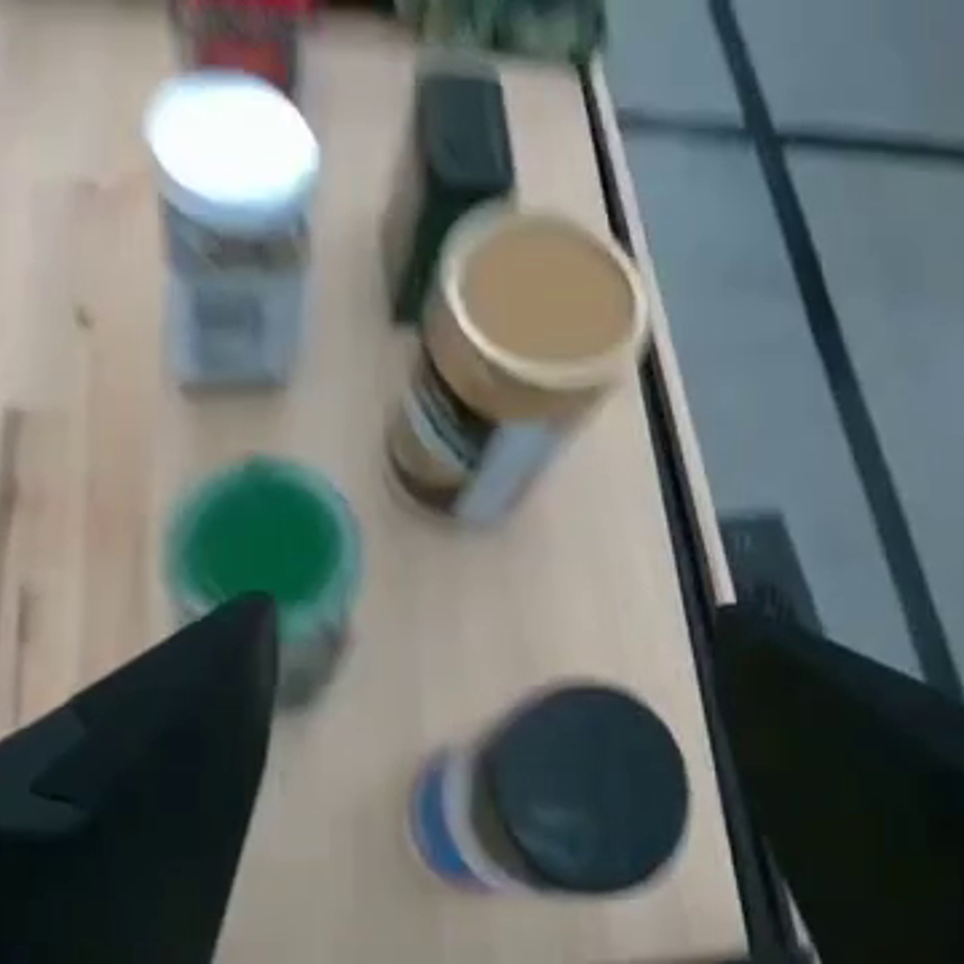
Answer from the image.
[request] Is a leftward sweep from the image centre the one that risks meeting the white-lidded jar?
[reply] yes
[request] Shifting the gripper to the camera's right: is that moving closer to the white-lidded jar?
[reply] no
